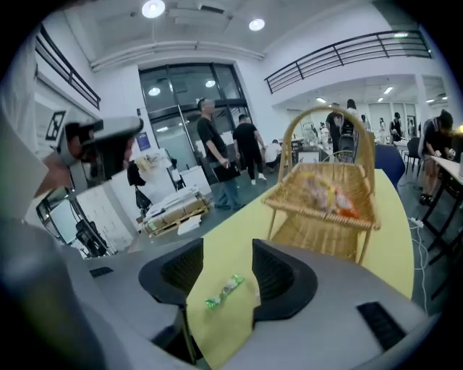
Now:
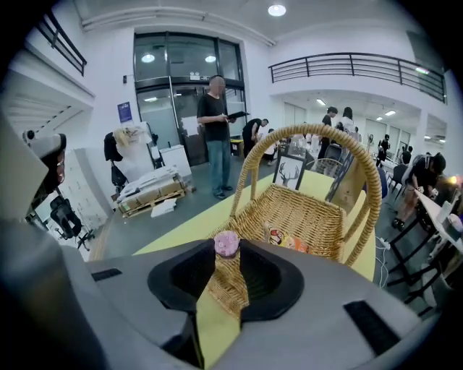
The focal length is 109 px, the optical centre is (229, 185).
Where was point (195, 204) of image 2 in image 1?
[218, 218]
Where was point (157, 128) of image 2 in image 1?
[174, 153]
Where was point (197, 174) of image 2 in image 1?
[217, 191]
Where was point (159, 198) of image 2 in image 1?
[184, 216]
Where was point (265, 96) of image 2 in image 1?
[267, 108]
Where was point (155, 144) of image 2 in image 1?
[174, 167]
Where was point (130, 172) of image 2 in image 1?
[153, 195]
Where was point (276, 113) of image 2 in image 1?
[282, 121]
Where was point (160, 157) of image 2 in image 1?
[180, 179]
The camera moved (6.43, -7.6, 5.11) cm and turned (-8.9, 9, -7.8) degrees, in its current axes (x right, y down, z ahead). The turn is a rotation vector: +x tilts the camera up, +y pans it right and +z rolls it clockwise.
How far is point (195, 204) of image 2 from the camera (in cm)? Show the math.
Match in image 1: (218, 218)
Lens distortion: small
Corrected for the turn = (218, 218) rotated by (8.9, -9, 7.8) degrees = (198, 198)
Shift in y = 198 - 204 = -6 px, too small to triangulate
Depth ≈ 174.8 cm
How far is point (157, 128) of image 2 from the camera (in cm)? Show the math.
Match in image 1: (174, 153)
Lens distortion: too large to triangulate
Depth ≈ 235.1 cm
